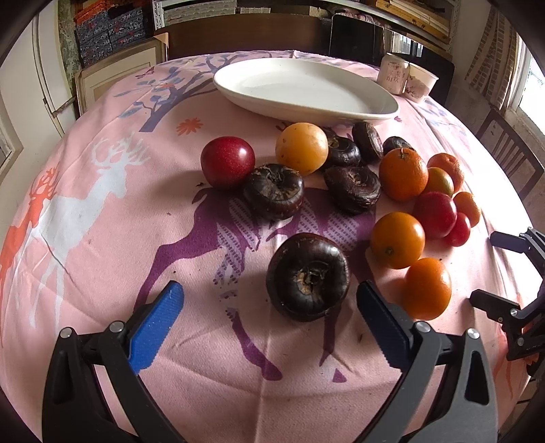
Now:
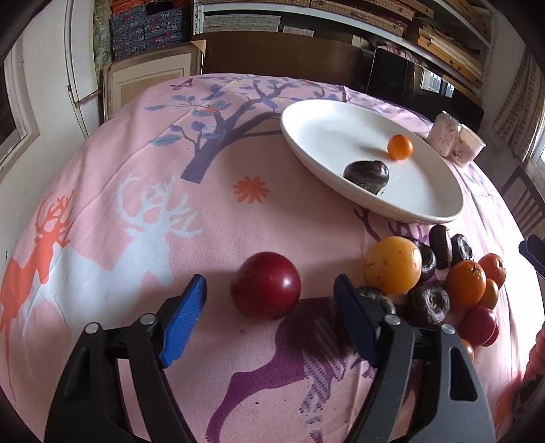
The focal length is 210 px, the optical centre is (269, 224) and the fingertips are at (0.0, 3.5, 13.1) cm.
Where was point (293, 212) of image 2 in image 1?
[220, 133]
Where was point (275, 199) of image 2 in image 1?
[207, 128]
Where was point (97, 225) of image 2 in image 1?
[77, 175]
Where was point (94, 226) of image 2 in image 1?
[74, 176]
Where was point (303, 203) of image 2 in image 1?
[230, 127]
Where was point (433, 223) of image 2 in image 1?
[356, 120]
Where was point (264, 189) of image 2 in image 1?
[199, 123]
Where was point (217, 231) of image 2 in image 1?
[160, 154]
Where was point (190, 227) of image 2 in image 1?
[142, 157]
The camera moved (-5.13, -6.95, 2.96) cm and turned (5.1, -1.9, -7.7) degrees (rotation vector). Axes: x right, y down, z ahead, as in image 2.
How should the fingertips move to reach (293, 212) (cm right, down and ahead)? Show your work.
Match in image 1: (220, 133)
Lens distortion: too large to triangulate
Estimated depth ≈ 17.5 cm
Right of the camera = (x − centre x) × depth ÷ focal length = (293 − 269) × 17.5 ÷ 210 = 2.0 cm
Down from the camera = (y − centre y) × depth ÷ focal length = (212 − 224) × 17.5 ÷ 210 = -1.0 cm
From the fingertips = (right, down, depth) − fingertips = (2.0, -1.0, 17.5) − (0.0, 3.5, 13.1) = (2.0, -4.5, 4.4) cm
Between the fingers? no
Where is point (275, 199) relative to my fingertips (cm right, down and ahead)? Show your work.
Match in image 1: (207, 128)
Lens distortion: too large to triangulate
Estimated depth ≈ 18.2 cm
Right of the camera = (x − centre x) × depth ÷ focal length = (275 − 269) × 18.2 ÷ 210 = 0.5 cm
Down from the camera = (y − centre y) × depth ÷ focal length = (199 − 224) × 18.2 ÷ 210 = -2.2 cm
From the fingertips = (right, down, depth) − fingertips = (0.5, -2.2, 18.2) − (0.0, 3.5, 13.1) = (0.5, -5.7, 5.1) cm
Between the fingers? no
